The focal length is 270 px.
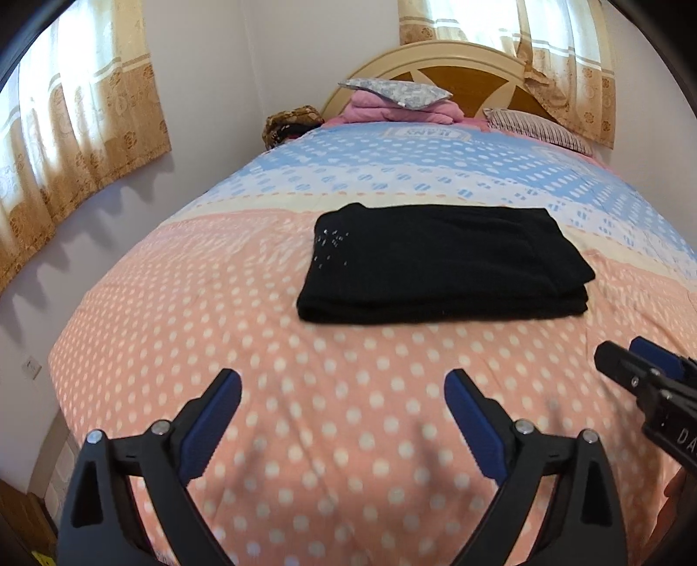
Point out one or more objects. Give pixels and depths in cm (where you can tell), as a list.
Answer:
- grey patterned pillow (397, 92): 96.8 cm
- dotted bedspread (305, 414): 16.7 cm
- brown bag (290, 122): 136.2 cm
- wooden headboard (471, 65)
- striped pillow (536, 124): 92.8 cm

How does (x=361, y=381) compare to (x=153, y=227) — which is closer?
(x=361, y=381)

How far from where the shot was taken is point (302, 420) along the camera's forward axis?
164 millimetres

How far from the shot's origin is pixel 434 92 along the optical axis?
37.59 inches

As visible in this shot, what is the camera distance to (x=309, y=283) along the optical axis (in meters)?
0.224

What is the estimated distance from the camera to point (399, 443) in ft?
0.480

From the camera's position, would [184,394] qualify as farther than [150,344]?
No

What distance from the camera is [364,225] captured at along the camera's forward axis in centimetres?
28.2

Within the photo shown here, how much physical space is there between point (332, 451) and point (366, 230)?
210 mm

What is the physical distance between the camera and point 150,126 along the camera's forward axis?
0.855 metres

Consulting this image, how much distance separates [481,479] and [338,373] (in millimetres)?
125

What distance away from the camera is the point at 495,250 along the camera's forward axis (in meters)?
0.233

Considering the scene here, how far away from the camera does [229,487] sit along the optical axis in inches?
5.28

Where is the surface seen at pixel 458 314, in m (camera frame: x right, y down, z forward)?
(0.101, 0.014, 0.216)

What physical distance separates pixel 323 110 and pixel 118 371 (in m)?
1.909

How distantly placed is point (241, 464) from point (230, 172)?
5.873 feet

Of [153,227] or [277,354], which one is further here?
[153,227]

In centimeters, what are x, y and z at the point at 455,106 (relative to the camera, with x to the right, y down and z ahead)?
(58.8, -98.3, 102.6)
